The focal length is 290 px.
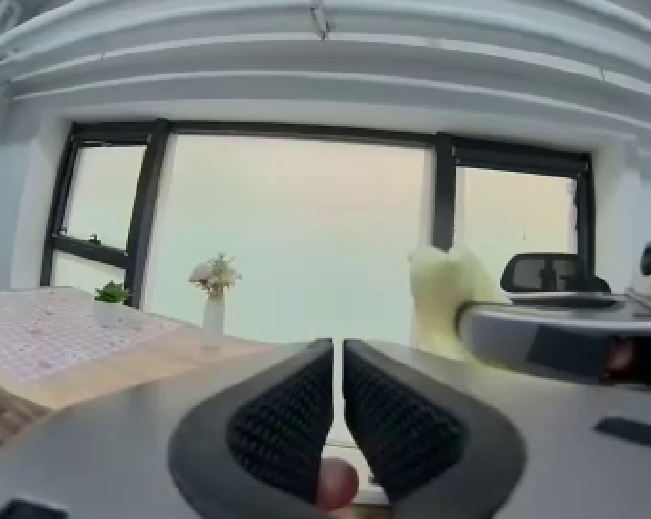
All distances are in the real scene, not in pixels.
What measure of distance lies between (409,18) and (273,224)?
3.875 ft

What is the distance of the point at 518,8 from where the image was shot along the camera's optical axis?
64.4 centimetres

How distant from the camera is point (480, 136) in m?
1.297

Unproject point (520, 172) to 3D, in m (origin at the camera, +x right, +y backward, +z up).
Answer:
(1.057, -1.325, 0.434)

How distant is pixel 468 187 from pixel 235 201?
1287 mm

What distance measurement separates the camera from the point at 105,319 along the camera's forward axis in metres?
0.937

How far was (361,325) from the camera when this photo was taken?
4.880 ft

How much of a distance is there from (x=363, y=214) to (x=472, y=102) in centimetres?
76.9

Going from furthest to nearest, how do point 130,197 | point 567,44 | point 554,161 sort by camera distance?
1. point 130,197
2. point 554,161
3. point 567,44

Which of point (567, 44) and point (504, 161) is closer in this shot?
point (567, 44)

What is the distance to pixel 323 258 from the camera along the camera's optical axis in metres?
1.515

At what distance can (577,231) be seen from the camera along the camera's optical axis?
4.297 feet

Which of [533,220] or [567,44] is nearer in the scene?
[567,44]

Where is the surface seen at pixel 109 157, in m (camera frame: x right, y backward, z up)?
(-1.582, -1.745, 0.673)

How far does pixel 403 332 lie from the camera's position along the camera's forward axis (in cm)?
145.8

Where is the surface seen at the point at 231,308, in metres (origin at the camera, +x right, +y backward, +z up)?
(-0.517, -1.600, -0.279)

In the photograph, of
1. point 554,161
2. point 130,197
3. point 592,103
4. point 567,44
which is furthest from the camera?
point 130,197

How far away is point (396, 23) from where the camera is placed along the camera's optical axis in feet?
2.786

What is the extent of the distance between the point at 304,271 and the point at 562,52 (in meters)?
1.584

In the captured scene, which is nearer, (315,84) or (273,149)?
(315,84)

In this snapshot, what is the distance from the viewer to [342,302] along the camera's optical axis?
150.1 cm

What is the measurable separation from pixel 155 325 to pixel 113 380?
479 millimetres

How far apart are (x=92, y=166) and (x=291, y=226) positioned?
1.658 metres
